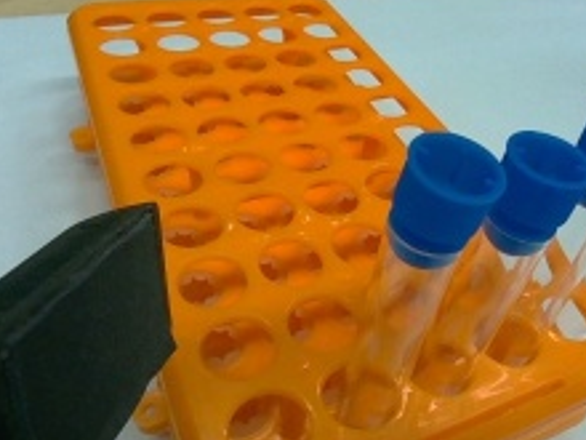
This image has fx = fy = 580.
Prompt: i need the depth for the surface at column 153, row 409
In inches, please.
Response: ~6.9 in

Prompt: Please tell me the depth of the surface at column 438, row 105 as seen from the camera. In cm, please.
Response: ~32.6 cm

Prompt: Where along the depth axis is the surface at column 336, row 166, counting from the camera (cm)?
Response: ~20.1 cm

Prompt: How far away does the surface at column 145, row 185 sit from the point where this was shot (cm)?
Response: ~18.9 cm

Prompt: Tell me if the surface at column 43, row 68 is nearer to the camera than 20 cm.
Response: No

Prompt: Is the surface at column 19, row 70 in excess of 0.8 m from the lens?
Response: No

